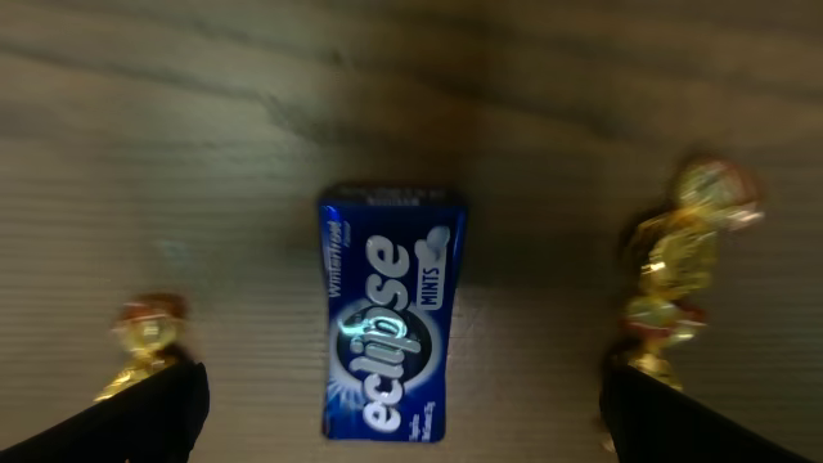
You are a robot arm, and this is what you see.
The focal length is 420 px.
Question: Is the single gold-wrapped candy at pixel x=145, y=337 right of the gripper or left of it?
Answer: Left, no doubt.

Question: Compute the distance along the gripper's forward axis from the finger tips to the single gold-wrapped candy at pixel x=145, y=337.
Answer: Approx. 2.6 cm.

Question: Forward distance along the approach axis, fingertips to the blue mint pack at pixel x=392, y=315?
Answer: The blue mint pack at pixel x=392, y=315 is 1.7 cm ahead.

